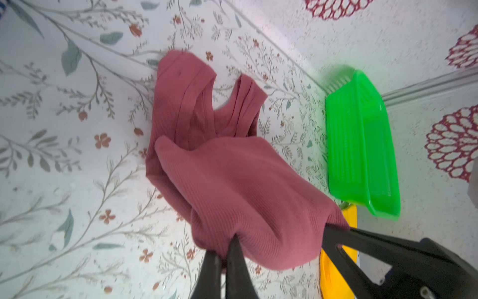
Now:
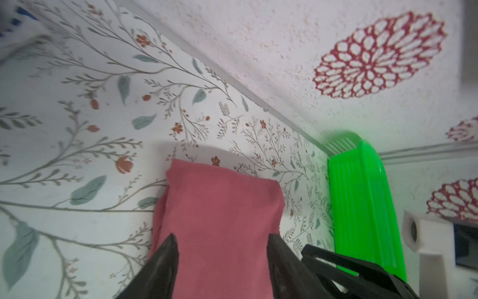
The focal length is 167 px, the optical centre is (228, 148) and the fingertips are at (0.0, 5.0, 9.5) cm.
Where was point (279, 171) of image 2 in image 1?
[271, 86]
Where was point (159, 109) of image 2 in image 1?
[162, 1]
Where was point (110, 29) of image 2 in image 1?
out of view
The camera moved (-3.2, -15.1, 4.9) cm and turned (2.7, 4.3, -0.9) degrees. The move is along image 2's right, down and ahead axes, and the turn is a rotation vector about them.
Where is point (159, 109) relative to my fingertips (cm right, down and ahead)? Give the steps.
Same point in image 1: (162, 1)
Lens distortion: small, but non-square pixels can throw off triangulation
Depth ~ 19.9 cm
Right of the camera ~ -8.1 cm
Down from the camera ~ -4.3 cm
Offset = (right, down, depth) - fingertips = (-8.1, -4.3, 19.9) - (0.0, 5.0, 9.5) = (-8.1, -9.3, 10.4) cm
Between the fingers? no
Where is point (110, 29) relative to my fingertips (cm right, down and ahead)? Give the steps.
Same point in image 1: out of view, so can't triangulate
Depth ~ 18.2 cm
Right of the camera ~ -12.8 cm
Down from the camera ~ -12.2 cm
Offset = (right, down, depth) - fingertips = (-12.8, -12.2, 18.2) - (0.0, 5.0, 9.5) = (-12.8, -17.2, 8.7) cm
Between the fingers? no
